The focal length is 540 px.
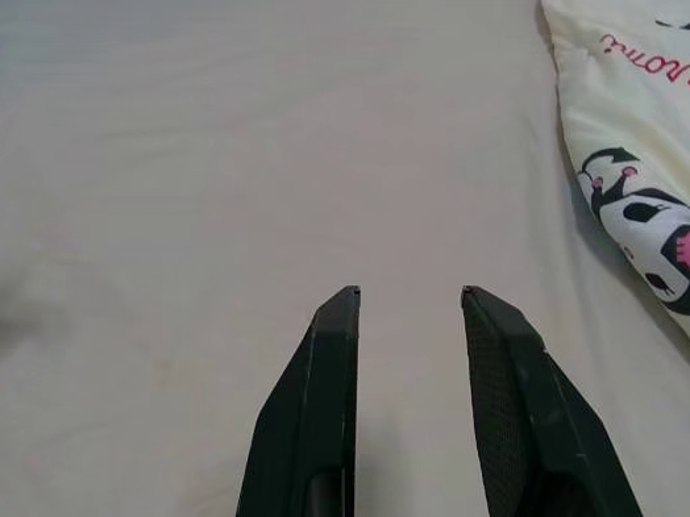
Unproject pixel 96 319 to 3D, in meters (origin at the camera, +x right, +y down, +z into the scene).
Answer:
(-0.188, 0.046, 0.418)

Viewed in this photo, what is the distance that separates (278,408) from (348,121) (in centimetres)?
49.2

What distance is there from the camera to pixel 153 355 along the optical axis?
39.9 cm

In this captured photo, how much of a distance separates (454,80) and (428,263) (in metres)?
0.249

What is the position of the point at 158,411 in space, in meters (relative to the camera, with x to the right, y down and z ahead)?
(-0.126, 0.104, 0.375)

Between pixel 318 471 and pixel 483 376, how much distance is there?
0.038 meters

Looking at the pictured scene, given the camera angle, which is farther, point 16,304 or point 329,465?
point 16,304

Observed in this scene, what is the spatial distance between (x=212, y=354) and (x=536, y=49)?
49.0 centimetres

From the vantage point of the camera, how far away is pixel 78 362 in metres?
0.398

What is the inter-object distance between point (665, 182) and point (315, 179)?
28.5cm

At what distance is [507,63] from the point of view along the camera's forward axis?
59.4 cm

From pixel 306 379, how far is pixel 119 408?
1.129ft

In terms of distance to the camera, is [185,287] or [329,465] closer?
[329,465]

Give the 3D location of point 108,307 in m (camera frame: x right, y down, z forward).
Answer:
(-0.182, 0.037, 0.424)

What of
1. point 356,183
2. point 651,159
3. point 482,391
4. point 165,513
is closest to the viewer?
point 482,391

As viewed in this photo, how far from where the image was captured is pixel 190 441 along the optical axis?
362 millimetres

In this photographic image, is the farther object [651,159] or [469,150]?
[469,150]

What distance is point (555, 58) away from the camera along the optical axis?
58.0 centimetres

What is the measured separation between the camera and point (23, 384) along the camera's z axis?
0.390 m

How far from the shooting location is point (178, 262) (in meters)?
0.446

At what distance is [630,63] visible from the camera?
493mm

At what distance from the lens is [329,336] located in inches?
3.36

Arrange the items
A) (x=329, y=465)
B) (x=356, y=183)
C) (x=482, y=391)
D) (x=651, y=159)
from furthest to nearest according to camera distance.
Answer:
(x=356, y=183) > (x=651, y=159) > (x=482, y=391) > (x=329, y=465)
